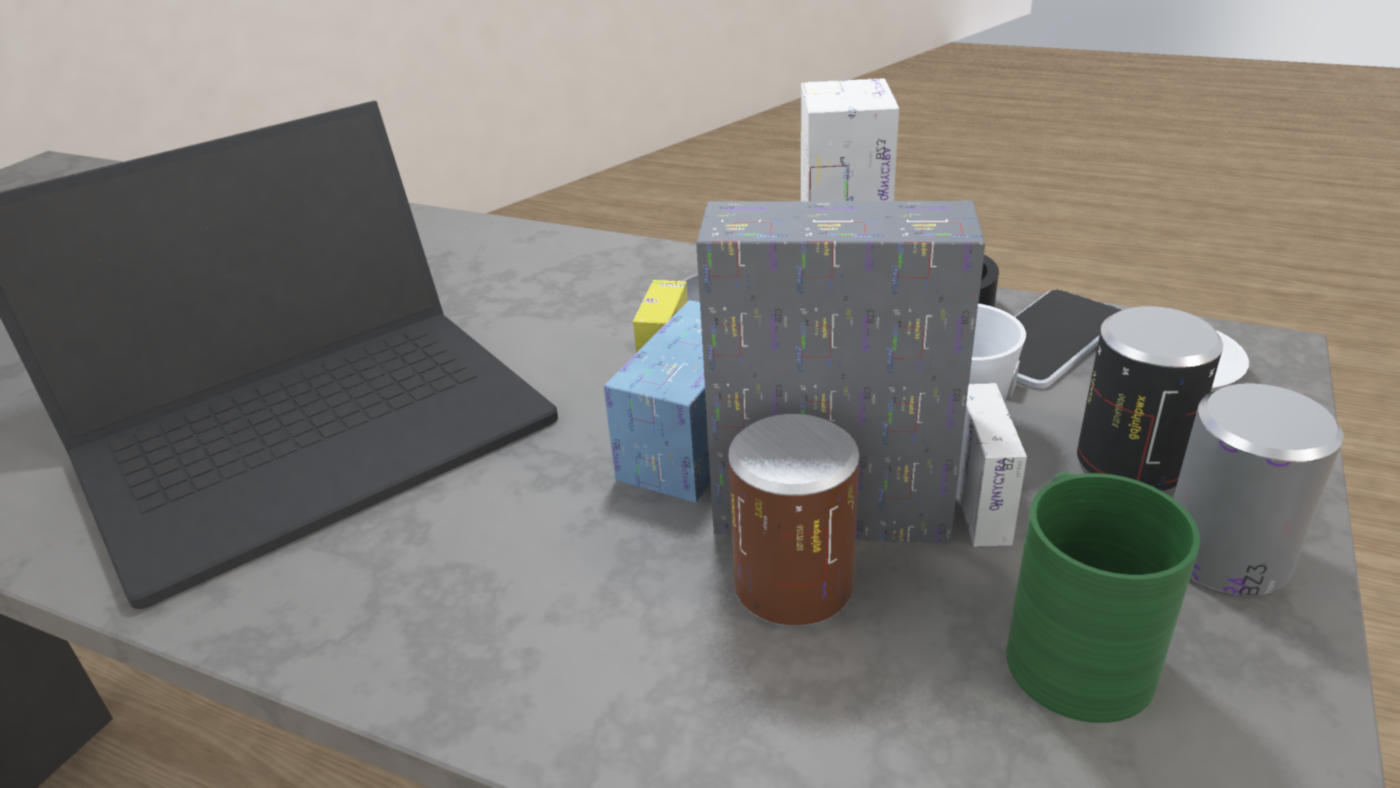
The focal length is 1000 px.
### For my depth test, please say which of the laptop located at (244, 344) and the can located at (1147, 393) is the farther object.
the laptop

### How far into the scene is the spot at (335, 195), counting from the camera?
85.0 centimeters

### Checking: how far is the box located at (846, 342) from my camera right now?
57.6 centimeters

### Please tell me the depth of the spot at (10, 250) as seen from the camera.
72.5 centimeters

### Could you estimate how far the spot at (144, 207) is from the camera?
76.9 centimeters

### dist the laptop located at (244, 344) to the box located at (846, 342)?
53.1 centimeters

